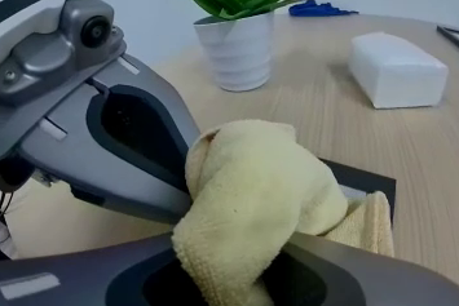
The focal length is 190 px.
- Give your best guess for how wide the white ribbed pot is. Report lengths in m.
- roughly 0.084 meters
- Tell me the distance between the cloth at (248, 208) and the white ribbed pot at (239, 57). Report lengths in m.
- roughly 0.199 meters
